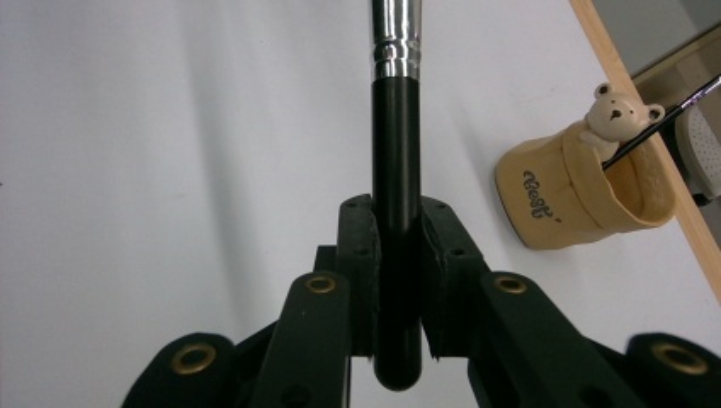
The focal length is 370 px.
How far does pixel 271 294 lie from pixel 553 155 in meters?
0.189

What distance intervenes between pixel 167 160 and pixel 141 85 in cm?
4.6

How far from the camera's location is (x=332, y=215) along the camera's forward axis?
0.716 feet

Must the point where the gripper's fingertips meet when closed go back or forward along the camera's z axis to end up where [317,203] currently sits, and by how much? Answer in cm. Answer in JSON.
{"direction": "forward", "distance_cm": 10.5}

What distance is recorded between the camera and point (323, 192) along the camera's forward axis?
22.1 cm

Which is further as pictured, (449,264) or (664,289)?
(664,289)

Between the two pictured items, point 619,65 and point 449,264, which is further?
point 619,65

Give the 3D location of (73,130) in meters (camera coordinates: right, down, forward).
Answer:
(-0.140, -0.036, 0.180)

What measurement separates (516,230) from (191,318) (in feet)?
0.706

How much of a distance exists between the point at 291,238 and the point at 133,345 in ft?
0.284

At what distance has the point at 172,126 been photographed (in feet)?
0.652

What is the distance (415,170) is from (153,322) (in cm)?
14.9

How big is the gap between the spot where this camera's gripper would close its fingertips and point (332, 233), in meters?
0.105

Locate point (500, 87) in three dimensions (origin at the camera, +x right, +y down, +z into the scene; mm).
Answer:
(123, -101, 319)

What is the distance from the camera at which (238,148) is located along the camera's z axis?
0.209 m

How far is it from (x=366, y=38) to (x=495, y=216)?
164 mm

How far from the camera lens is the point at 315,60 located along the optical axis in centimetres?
25.1

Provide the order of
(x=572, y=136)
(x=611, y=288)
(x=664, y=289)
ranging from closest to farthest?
(x=572, y=136) → (x=611, y=288) → (x=664, y=289)

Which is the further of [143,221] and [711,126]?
[711,126]

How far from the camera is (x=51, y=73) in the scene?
0.605 feet

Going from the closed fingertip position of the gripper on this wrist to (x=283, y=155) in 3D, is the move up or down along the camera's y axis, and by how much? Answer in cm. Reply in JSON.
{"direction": "up", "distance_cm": 3.5}

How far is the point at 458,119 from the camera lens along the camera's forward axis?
28.6 cm

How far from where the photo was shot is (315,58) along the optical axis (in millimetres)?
251

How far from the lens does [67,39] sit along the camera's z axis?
19.2cm

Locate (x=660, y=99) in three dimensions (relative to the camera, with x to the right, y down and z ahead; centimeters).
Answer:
(124.6, -43.2, 151.5)

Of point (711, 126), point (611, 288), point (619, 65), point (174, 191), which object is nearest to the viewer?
point (174, 191)

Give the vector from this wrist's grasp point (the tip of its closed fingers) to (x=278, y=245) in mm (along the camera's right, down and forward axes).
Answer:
(-53, 16, 87)
